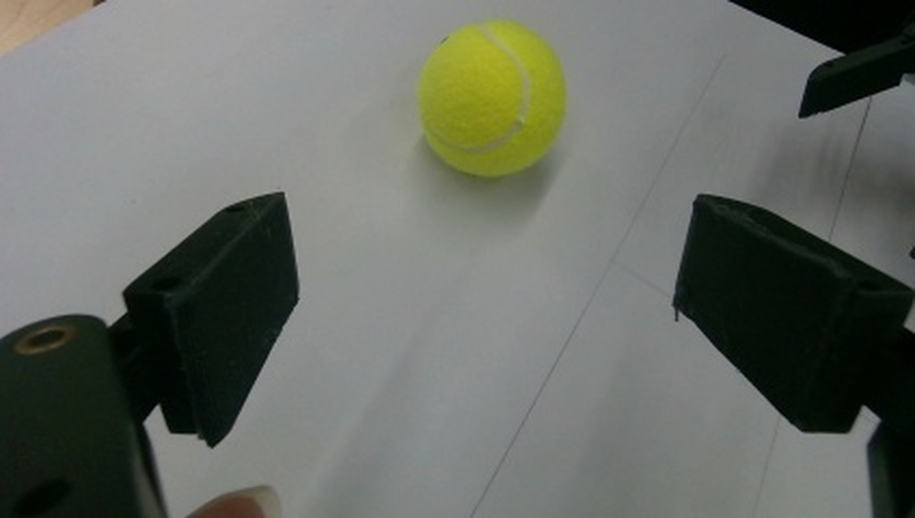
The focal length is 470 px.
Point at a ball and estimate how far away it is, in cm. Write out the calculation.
Pixel: (493, 98)
Edges: (420, 105), (564, 92)
Apparent size = sqrt((564 - 420)^2 + (105 - 92)^2) = 145 px
Real size ≈ 6.0 cm
Depth = focal length * real size / apparent size = 470 * 6.0 / 145 = 19.4 cm
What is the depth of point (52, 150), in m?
0.207
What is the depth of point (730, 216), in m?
0.084
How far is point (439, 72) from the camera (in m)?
0.188
